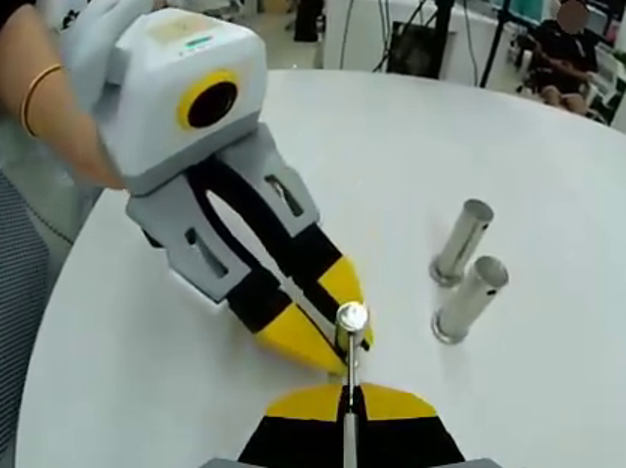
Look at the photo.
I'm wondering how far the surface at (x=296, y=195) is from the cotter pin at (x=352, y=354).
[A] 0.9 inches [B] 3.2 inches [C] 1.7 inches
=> B
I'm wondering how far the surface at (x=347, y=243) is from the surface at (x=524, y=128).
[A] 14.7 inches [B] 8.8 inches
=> A
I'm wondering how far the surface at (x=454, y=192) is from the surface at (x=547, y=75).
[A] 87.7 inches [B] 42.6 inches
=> A
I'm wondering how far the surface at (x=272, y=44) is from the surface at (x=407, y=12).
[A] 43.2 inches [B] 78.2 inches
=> B
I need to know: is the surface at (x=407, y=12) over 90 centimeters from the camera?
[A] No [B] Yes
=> B
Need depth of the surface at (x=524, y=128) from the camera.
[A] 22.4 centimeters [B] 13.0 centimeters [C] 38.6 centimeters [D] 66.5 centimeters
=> C
